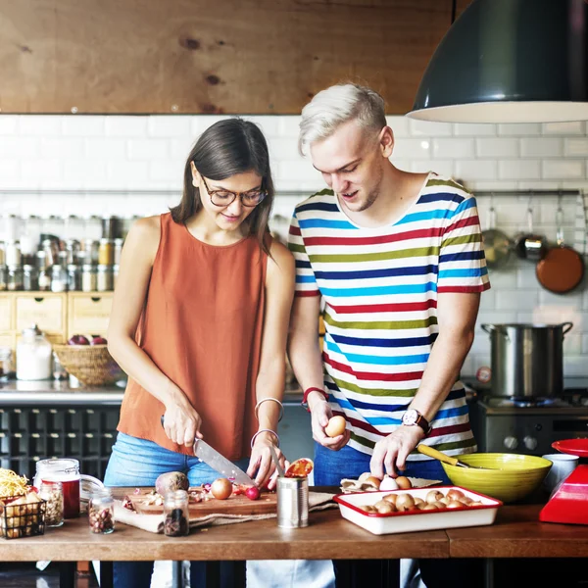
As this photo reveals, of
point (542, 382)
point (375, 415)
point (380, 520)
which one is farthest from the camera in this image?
point (542, 382)

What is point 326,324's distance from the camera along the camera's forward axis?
292cm

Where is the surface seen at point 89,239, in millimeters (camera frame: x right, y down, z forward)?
(-1208, -322, 5289)

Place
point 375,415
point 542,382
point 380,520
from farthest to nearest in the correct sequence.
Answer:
1. point 542,382
2. point 375,415
3. point 380,520

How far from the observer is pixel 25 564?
4.74m

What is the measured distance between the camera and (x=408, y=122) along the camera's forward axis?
5.29 m

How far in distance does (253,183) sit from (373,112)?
0.42 m

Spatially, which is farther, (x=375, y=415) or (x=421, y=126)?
(x=421, y=126)

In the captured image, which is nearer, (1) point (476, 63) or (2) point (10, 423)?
(1) point (476, 63)

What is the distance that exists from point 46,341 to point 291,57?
2185 mm

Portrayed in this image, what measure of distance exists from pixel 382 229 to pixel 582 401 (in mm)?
2407

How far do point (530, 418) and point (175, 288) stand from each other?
7.84 feet

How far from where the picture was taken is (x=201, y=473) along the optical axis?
2.65m

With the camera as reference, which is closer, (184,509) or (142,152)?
(184,509)

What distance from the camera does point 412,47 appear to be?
533cm

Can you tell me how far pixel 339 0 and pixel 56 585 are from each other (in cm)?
361

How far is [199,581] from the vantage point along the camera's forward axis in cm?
256

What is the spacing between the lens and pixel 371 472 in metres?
2.53

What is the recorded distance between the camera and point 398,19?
17.5ft

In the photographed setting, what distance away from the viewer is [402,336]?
2730 mm

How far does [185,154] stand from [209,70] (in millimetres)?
515

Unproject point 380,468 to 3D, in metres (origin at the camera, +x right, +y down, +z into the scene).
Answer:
(0.24, 0.49, 2.50)

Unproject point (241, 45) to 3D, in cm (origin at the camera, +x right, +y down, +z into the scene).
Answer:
(-31, -147, 530)
